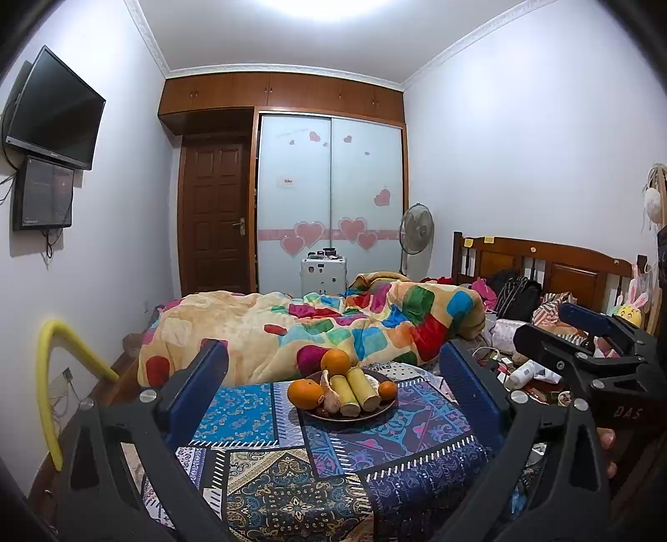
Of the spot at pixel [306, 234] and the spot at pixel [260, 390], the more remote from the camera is the spot at pixel [306, 234].
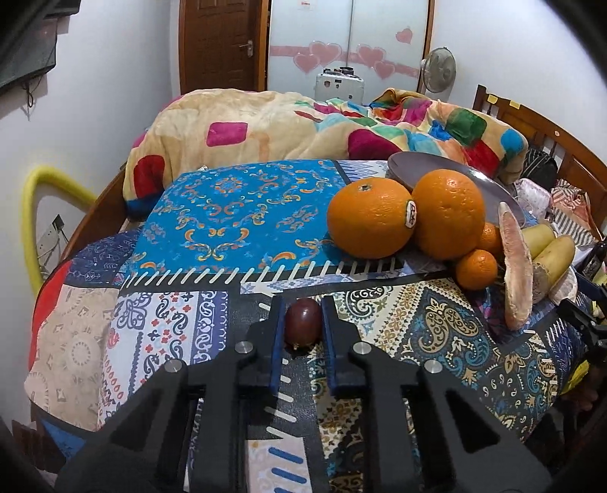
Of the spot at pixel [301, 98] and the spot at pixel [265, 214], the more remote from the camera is the spot at pixel [301, 98].
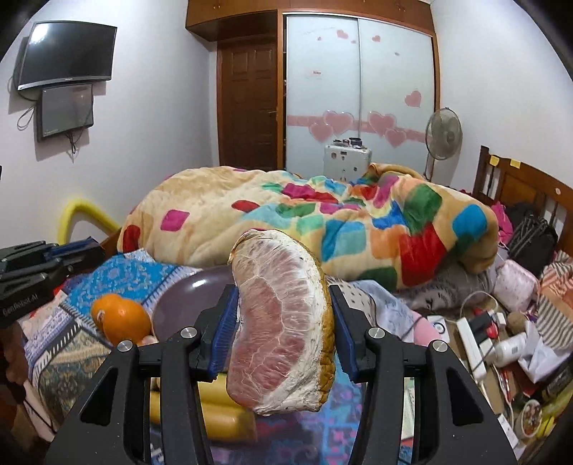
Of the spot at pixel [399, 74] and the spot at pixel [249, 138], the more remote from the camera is the spot at pixel [249, 138].
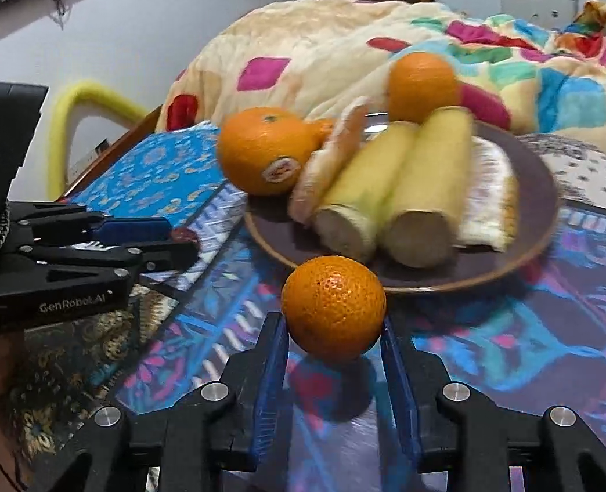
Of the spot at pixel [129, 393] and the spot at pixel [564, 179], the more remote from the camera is the spot at pixel [564, 179].
